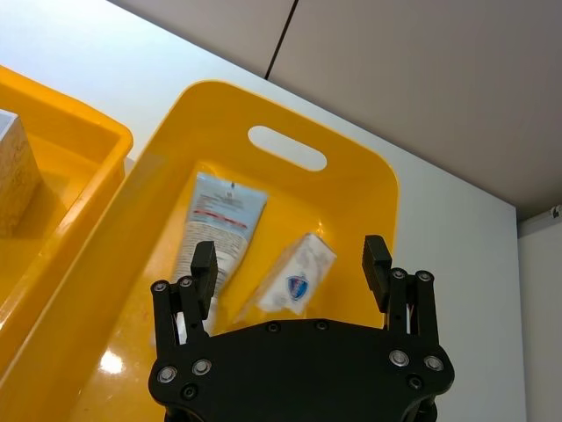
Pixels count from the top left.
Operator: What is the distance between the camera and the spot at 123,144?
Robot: 27.4cm
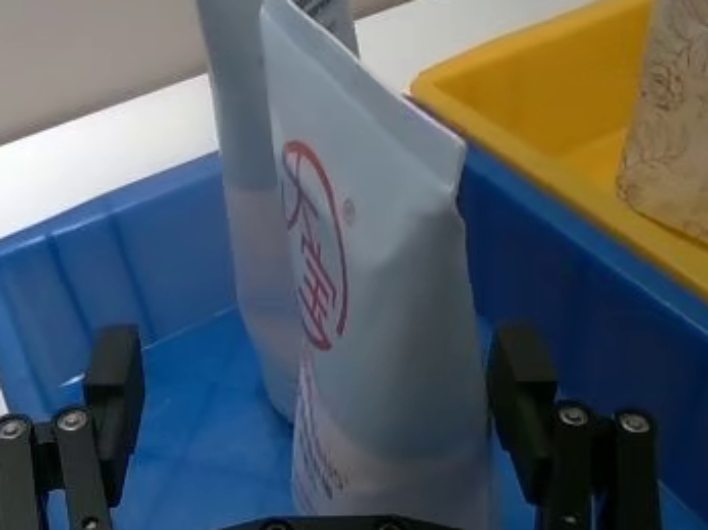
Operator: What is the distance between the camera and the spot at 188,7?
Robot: 46.8cm
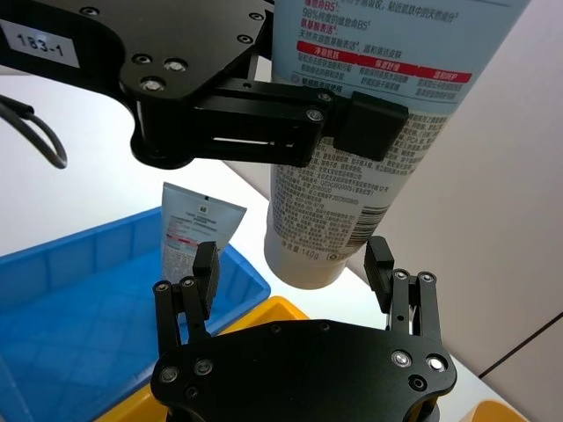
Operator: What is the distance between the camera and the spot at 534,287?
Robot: 38.9cm
